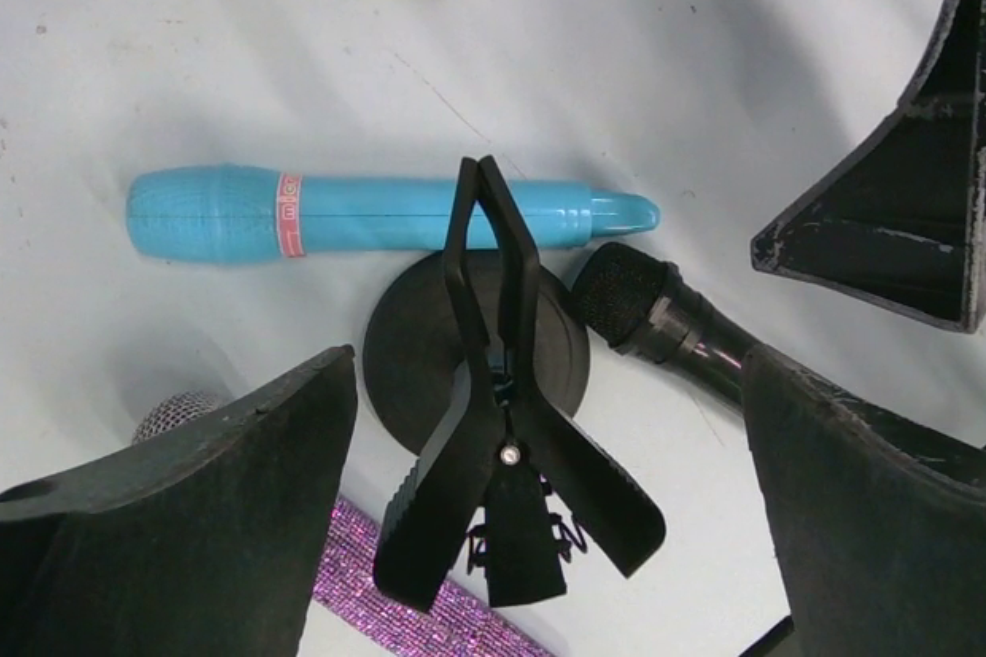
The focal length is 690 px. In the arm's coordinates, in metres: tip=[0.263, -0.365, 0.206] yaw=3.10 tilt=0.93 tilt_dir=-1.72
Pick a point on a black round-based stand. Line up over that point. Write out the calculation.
Black round-based stand: pixel (412, 342)
Going straight down, the gripper lands at: (498, 335)
Error right in the image ≈ -0.041 m
Error up in the image ≈ -0.002 m
Image right, in the arm's axes = (cos(yaw), sin(yaw)) = (cos(3.10), sin(3.10)) = (-0.999, 0.042)
Image up, in the arm's axes = (-sin(yaw), cos(yaw)) = (-0.042, -0.999)
Move = error right · image right + error up · image up = -0.041 · (-0.999, 0.042) + (-0.002) · (-0.042, -0.999) = (0.041, 0.000) m
Goal = tip + move = (0.263, -0.365) + (0.041, 0.000) = (0.304, -0.365) m
Distance to move = √(0.041² + 0.000²) = 0.041 m
Lined up already (within 0.02 m)? 0.041 ≥ 0.02, so no
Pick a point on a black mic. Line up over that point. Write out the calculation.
Black mic: pixel (660, 323)
Going straight down, the gripper lands at: (498, 335)
Error right in the image ≈ 0.070 m
Error up in the image ≈ 0.007 m
Image right, in the arm's axes = (cos(yaw), sin(yaw)) = (cos(3.10), sin(3.10)) = (-0.999, 0.042)
Image up, in the arm's axes = (-sin(yaw), cos(yaw)) = (-0.042, -0.999)
Move = error right · image right + error up · image up = 0.070 · (-0.999, 0.042) + 0.007 · (-0.042, -0.999) = (-0.070, -0.004) m
Goal = tip + move = (0.263, -0.365) + (-0.070, -0.004) = (0.193, -0.369) m
Distance to move = √((-0.070)² + (-0.004)²) = 0.070 m
Lined up already (within 0.02 m)? 0.070 ≥ 0.02, so no
